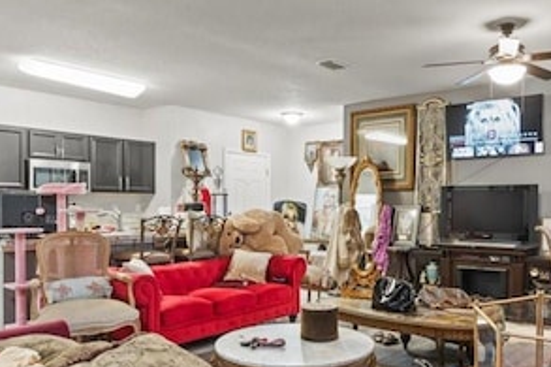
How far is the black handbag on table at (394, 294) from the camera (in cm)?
358.0
